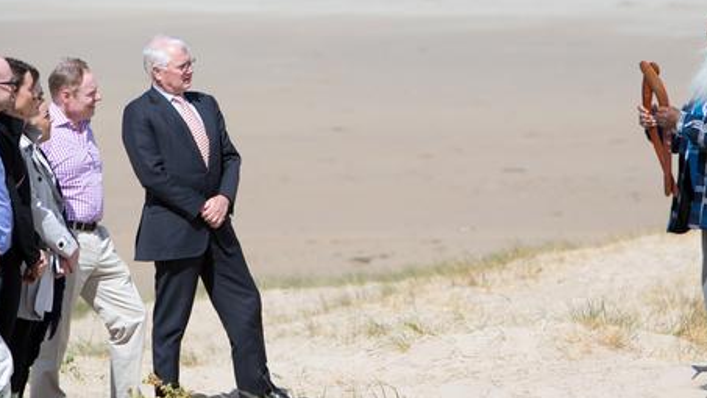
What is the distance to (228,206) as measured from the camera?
12617mm

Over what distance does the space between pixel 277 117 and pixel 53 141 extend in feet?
81.5

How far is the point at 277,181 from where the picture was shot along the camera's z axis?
3087 centimetres

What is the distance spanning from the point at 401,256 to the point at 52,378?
1261 centimetres

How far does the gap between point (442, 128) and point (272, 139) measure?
8.34ft

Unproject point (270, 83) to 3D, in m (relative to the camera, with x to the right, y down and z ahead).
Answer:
(-1.20, -1.67, 42.70)

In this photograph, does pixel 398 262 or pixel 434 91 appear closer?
pixel 398 262

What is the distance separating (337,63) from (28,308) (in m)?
35.2

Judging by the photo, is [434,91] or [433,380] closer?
[433,380]

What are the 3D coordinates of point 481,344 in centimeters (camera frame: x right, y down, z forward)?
(65, 74, 1507)

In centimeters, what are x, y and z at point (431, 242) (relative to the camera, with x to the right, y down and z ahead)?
(70, 39, 2633)

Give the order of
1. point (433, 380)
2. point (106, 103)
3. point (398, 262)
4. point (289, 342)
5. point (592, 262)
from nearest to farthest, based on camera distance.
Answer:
point (433, 380), point (289, 342), point (592, 262), point (398, 262), point (106, 103)

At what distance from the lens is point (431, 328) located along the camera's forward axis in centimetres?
1676

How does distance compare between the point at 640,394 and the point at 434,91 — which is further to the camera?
the point at 434,91

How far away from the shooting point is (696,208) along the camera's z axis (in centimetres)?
1245

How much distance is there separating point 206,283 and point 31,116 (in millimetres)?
1479

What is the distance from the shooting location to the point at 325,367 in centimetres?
1542

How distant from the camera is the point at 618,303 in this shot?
18.3 metres

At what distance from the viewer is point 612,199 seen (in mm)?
29247

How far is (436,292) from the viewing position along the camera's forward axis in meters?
19.7

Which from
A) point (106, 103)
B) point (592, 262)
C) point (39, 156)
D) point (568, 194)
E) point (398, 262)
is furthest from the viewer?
point (106, 103)

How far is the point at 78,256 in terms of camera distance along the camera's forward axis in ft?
40.0

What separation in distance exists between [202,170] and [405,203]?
16502 mm
